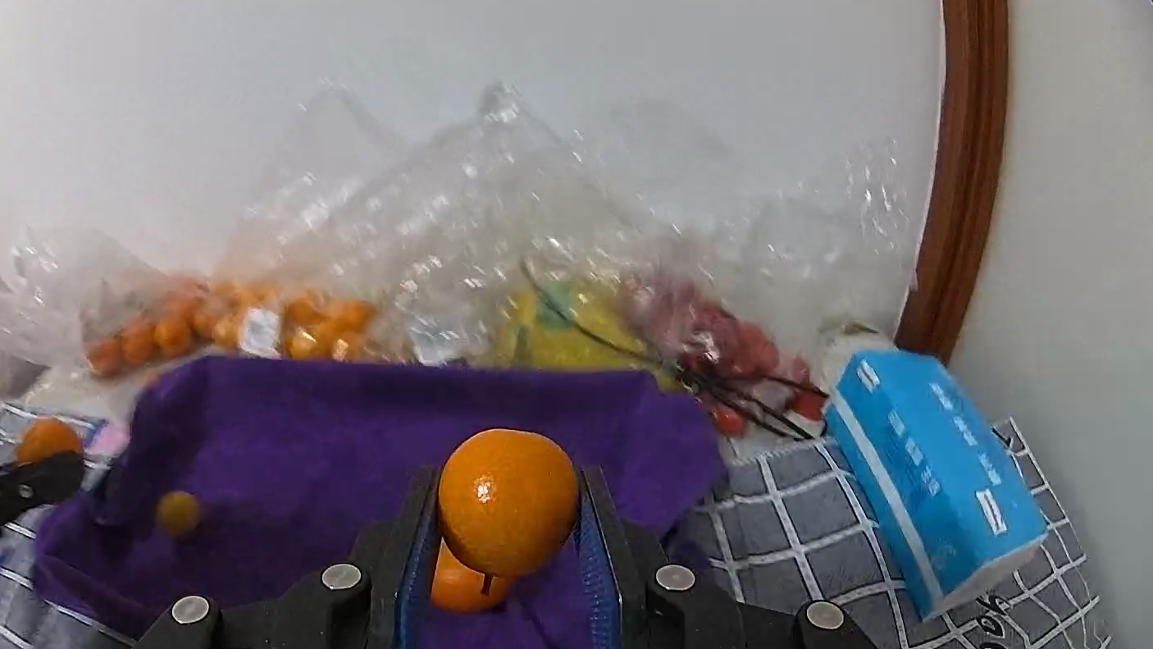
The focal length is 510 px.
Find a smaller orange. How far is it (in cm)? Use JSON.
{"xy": [508, 497], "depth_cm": 9.9}
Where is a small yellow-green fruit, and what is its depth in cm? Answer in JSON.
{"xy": [177, 514], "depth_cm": 22.5}
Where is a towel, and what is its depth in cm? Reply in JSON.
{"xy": [335, 427], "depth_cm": 31.5}
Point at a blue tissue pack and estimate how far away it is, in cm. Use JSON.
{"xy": [934, 477], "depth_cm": 17.6}
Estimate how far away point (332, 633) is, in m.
0.062
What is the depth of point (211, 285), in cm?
43.8
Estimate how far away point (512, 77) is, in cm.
36.5
